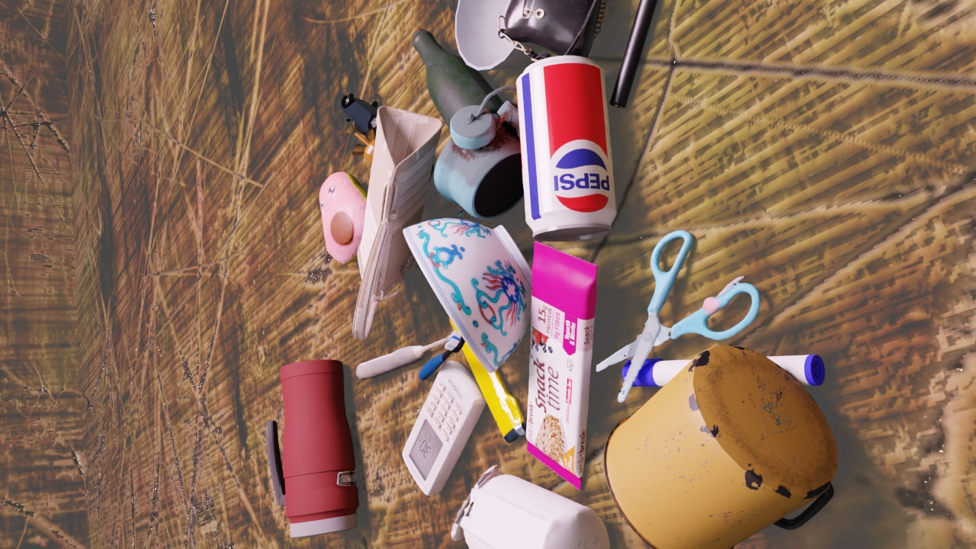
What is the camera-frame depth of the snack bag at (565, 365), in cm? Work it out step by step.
Edge pixels: (566, 253), (559, 475)
Actual span across the view ≈ 17.8 cm
Apparent span = √((566 - 559)² + (475 - 253)²) = 222 px
Focal length ≈ 700 px
Depth = focal length · actual span / apparent span = 700 · 17.8 / 222 = 56.1 cm
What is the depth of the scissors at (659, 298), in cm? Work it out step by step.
Edge pixels: (687, 231), (619, 401)
Actual span across the view ≈ 13.1 cm
Apparent span = √((687 - 619)² + (401 - 231)²) = 183 px
Depth = focal length · actual span / apparent span = 700 · 13.1 / 183 = 50.1 cm
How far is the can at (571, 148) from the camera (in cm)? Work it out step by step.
Edge pixels: (556, 55), (573, 240)
Actual span across the view ≈ 14.5 cm
Apparent span = √((573 - 556)² + (240 - 55)²) = 186 px
Depth = focal length · actual span / apparent span = 700 · 14.5 / 186 = 54.6 cm
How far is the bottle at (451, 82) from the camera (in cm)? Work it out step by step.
Edge pixels: (413, 34), (497, 109)
Actual span across the view ≈ 10.9 cm
Apparent span = √((497 - 413)² + (109 - 34)²) = 113 px
Depth = focal length · actual span / apparent span = 700 · 10.9 / 113 = 67.5 cm
